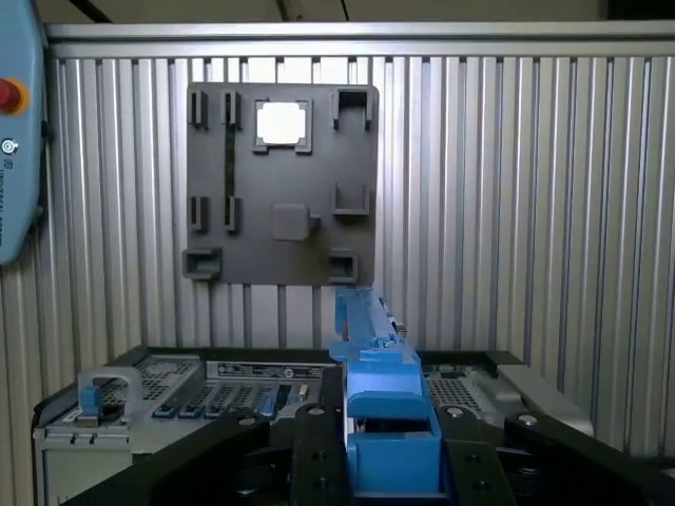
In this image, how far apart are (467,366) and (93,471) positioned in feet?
1.17

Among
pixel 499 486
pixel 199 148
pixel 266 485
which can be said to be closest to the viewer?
pixel 499 486

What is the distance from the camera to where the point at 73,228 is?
0.47 meters

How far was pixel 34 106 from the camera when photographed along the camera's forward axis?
1.410 ft

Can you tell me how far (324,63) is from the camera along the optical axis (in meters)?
0.46

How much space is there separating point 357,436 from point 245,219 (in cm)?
38.1

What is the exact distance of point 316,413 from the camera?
4.61 inches

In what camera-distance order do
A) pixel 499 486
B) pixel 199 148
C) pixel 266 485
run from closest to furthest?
1. pixel 499 486
2. pixel 266 485
3. pixel 199 148

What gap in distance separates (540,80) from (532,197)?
0.13 meters

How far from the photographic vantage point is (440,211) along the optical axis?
467mm

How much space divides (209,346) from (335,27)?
380mm

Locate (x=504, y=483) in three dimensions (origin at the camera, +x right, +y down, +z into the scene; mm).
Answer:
(34, 45, 84)

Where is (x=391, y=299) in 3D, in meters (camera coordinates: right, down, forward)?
(0.061, 0.046, 0.469)

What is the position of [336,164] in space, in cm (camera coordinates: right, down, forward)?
(0.0, -10.2, 45.5)

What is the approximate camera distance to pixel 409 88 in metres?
0.47

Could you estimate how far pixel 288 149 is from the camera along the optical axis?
45.4 centimetres

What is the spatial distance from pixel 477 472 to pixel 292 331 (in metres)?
0.40

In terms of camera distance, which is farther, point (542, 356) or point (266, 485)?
point (542, 356)

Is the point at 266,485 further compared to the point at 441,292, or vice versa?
the point at 441,292

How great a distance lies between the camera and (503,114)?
46.6 cm

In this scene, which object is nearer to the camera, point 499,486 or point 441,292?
point 499,486

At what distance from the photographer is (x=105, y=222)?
0.47 m

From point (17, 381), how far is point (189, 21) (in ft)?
3.95
